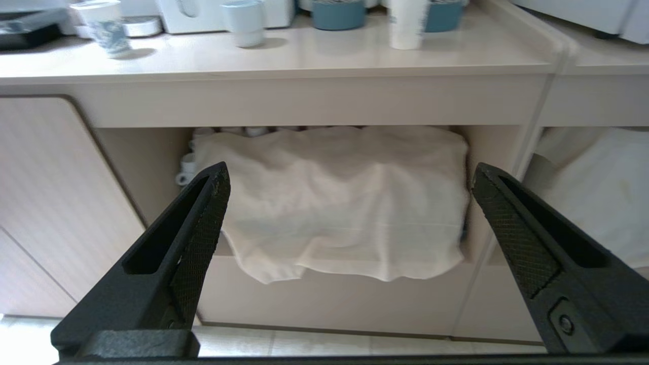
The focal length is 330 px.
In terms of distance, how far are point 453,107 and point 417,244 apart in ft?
1.272

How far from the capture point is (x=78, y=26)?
742 millimetres

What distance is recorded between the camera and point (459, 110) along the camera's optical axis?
55.3 centimetres

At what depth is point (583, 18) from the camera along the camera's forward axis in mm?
575

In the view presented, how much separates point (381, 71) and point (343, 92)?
2.71 inches

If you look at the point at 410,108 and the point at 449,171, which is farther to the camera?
the point at 449,171

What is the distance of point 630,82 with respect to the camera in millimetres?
494

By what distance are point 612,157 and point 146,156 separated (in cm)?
104.5

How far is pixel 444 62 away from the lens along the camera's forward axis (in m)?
0.518

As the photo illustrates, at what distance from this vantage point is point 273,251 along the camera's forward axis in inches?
33.93

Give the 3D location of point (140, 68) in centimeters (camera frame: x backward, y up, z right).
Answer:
(-57.5, 20.0, -32.3)

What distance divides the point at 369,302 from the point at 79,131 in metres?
0.806

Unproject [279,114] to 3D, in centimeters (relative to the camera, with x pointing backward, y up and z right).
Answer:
(-58.4, 12.1, -8.0)

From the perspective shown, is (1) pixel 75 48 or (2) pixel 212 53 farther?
(1) pixel 75 48

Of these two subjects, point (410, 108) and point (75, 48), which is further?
point (75, 48)

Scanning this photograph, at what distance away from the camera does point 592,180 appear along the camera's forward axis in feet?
2.361

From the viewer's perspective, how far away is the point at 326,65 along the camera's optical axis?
534mm

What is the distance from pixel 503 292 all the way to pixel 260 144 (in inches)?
29.83

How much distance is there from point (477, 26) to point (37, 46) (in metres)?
0.947

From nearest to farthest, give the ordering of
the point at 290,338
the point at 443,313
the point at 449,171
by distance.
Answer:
the point at 449,171, the point at 443,313, the point at 290,338

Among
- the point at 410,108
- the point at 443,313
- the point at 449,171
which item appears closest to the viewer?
the point at 410,108

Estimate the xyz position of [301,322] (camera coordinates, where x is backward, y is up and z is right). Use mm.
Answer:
(-1048, -444, -74)

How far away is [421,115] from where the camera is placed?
0.564 meters
